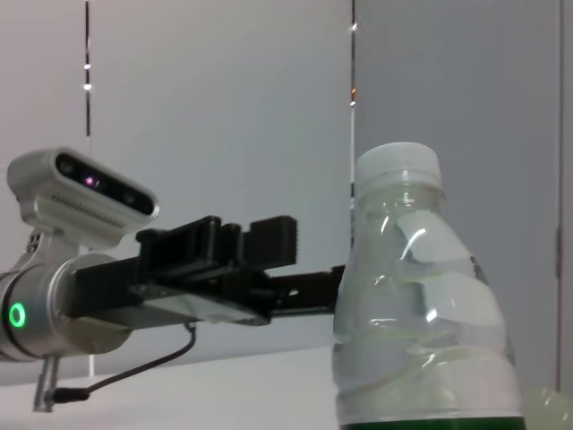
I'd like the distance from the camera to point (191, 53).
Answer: around 773 millimeters
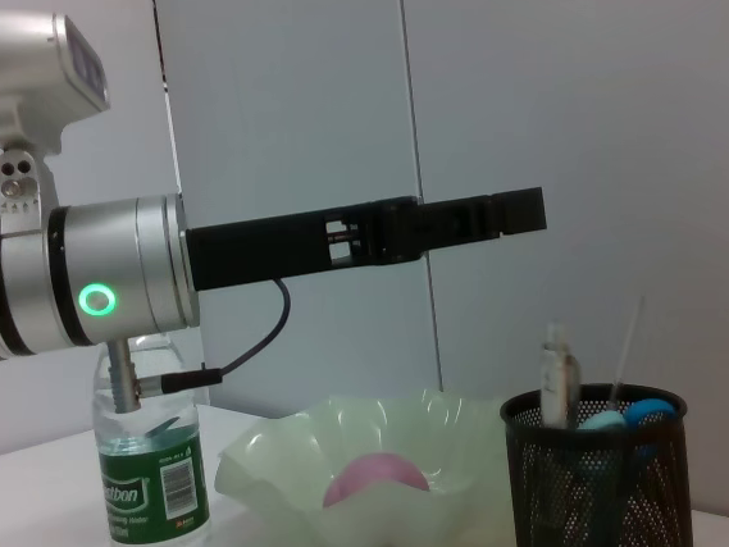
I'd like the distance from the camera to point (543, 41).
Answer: around 509 millimeters
